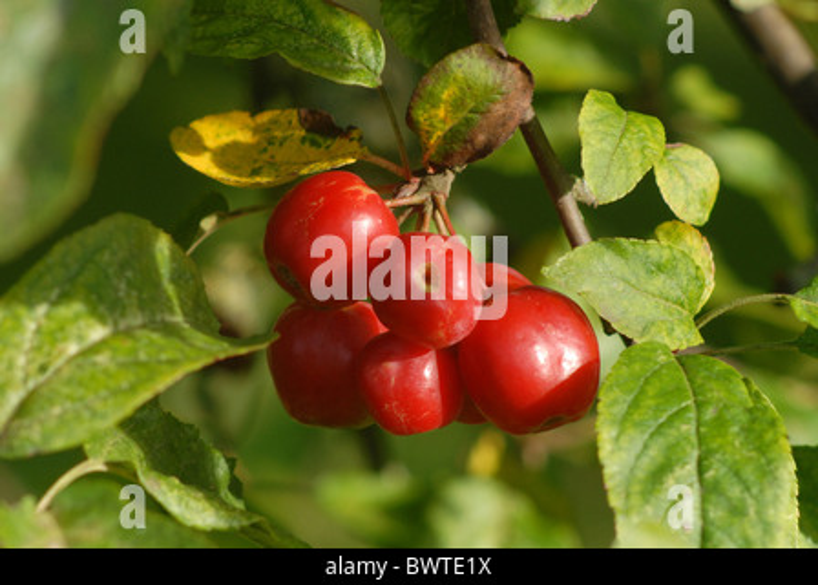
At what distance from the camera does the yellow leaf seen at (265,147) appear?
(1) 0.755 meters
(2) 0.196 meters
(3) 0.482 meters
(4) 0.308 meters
4
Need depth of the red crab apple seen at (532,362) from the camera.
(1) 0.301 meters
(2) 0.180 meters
1
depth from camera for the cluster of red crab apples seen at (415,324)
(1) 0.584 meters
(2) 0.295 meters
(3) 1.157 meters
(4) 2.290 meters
2
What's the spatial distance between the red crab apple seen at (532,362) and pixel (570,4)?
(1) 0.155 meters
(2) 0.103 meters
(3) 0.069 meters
3
